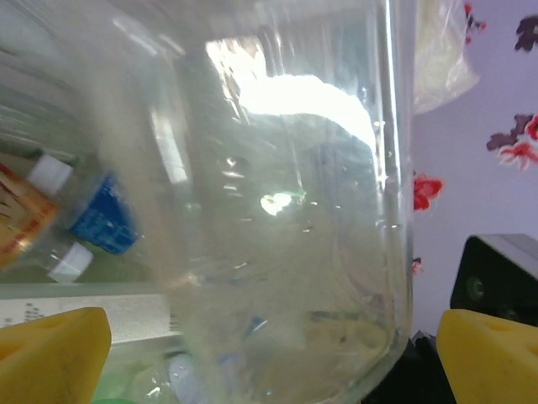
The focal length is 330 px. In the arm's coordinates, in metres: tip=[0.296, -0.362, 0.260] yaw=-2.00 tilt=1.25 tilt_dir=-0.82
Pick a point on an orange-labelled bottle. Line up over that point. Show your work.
Orange-labelled bottle: at (17, 219)
Where the gripper would land: (44, 354)
Offset right in the image ≈ -0.044 m
Offset up in the image ≈ 0.074 m
Image right, in the arm's axes = (cos(yaw), sin(yaw)) = (cos(-2.00), sin(-2.00)) = (-0.416, -0.909)
Image up, in the arm's axes = (-sin(yaw), cos(yaw)) = (0.909, -0.416)
Move = offset right × image right + offset up × image up = -0.044 × (-0.416, -0.909) + 0.074 × (0.909, -0.416) = (0.086, 0.009) m
Target = tip + move = (0.296, -0.362) + (0.086, 0.009) = (0.382, -0.353) m
Distance to move = √(0.086² + 0.009²) = 0.086 m
Already lined up (within 0.02 m)? 0.086 ≥ 0.02, so no
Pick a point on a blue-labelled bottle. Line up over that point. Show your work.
Blue-labelled bottle: at (105, 215)
Where the gripper would land: (44, 354)
Offset right in the image ≈ 0.007 m
Offset up in the image ≈ 0.099 m
Image right, in the arm's axes = (cos(yaw), sin(yaw)) = (cos(-2.00), sin(-2.00)) = (-0.416, -0.909)
Image up, in the arm's axes = (-sin(yaw), cos(yaw)) = (0.909, -0.416)
Move = offset right × image right + offset up × image up = 0.007 × (-0.416, -0.909) + 0.099 × (0.909, -0.416) = (0.087, -0.048) m
Target = tip + move = (0.296, -0.362) + (0.087, -0.048) = (0.383, -0.410) m
Distance to move = √(0.087² + (-0.048)²) = 0.099 m
Already lined up (within 0.02 m)? 0.099 ≥ 0.02, so no
